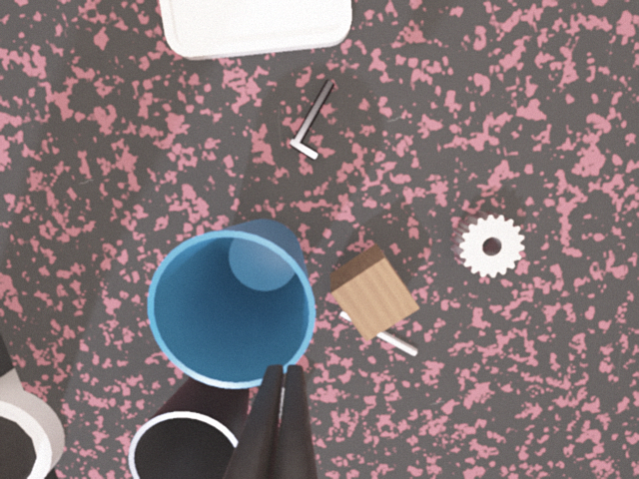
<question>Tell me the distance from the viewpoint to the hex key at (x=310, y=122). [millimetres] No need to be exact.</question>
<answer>~274mm.</answer>
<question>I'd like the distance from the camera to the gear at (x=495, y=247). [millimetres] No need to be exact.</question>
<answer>~283mm.</answer>
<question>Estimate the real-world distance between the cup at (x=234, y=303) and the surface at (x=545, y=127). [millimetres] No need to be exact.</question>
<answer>~253mm.</answer>
